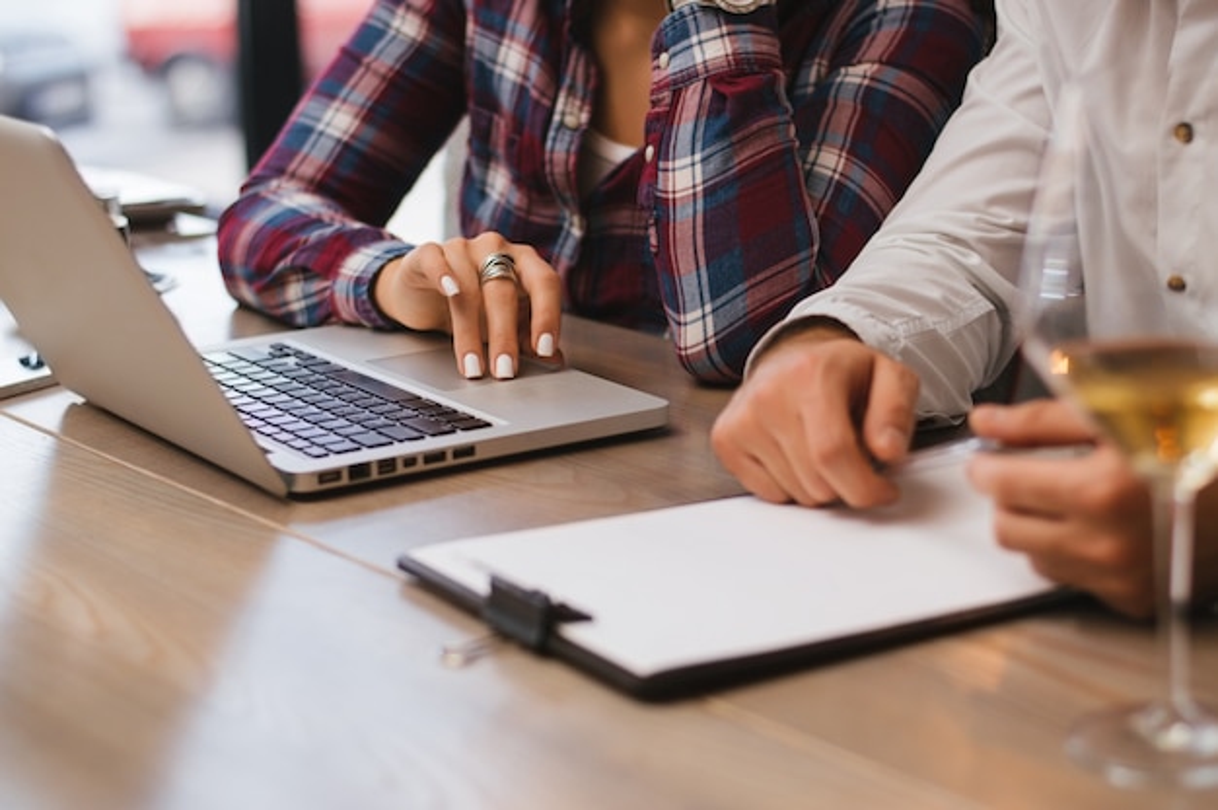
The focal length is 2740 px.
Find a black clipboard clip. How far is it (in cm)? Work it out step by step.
Pixel: (514, 622)
Edge pixels: (442, 653), (571, 606)
Size in the image = √((571 - 442)² + (653 - 606)²) = 137 px
Real size ≈ 5.8 cm
Distance = focal length · real size / size in the image = 2740 · 5.8 / 137 = 116.0 cm
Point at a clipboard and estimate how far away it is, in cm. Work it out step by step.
Pixel: (742, 583)
Edge pixels: (421, 583), (1074, 594)
Size in the image = √((1074 - 421)² + (594 - 583)²) = 653 px
Real size ≈ 28.9 cm
Distance = focal length · real size / size in the image = 2740 · 28.9 / 653 = 121.3 cm
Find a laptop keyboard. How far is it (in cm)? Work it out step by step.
Pixel: (325, 402)
Edge pixels: (213, 376), (489, 425)
Size in the image = √((489 - 213)² + (425 - 376)²) = 280 px
Real size ≈ 15.8 cm
Distance = focal length · real size / size in the image = 2740 · 15.8 / 280 = 154.6 cm
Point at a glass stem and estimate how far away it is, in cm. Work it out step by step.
Pixel: (1174, 590)
Edge pixels: (1170, 479), (1180, 719)
Size in the image = √((1180 - 1170)² + (719 - 479)²) = 240 px
Real size ≈ 9.3 cm
Distance = focal length · real size / size in the image = 2740 · 9.3 / 240 = 106.2 cm
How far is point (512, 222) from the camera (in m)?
2.08
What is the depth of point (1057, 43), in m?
1.67
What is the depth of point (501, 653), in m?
1.17
